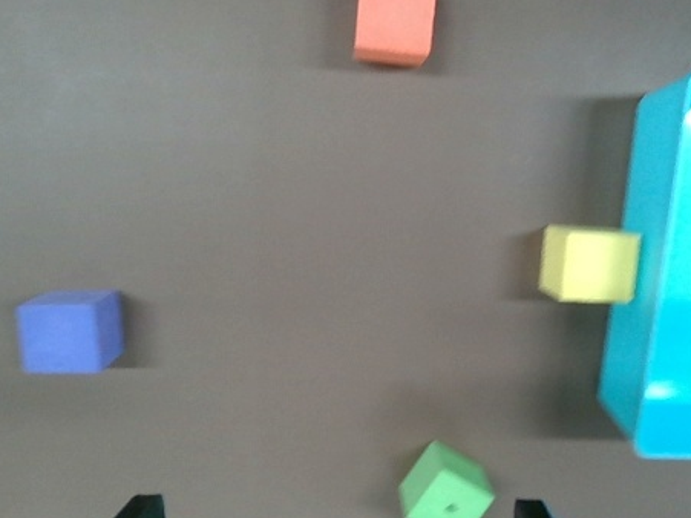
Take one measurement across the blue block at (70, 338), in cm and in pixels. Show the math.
True size ≈ 7.1 cm
Edges: (68, 292), (72, 373)
Size in the image = √((72 − 68)² + (373 − 292)²) = 81 px
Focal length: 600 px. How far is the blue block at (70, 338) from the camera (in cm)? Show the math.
Distance = focal length × true size ÷ size in the image = 600 × 7.1 ÷ 81 = 52.6 cm
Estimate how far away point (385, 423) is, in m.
0.60
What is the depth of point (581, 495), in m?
0.63
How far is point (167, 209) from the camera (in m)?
0.54
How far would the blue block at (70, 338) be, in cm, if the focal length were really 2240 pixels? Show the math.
Distance = focal length × true size ÷ size in the image = 2240 × 7.1 ÷ 81 = 196.3 cm
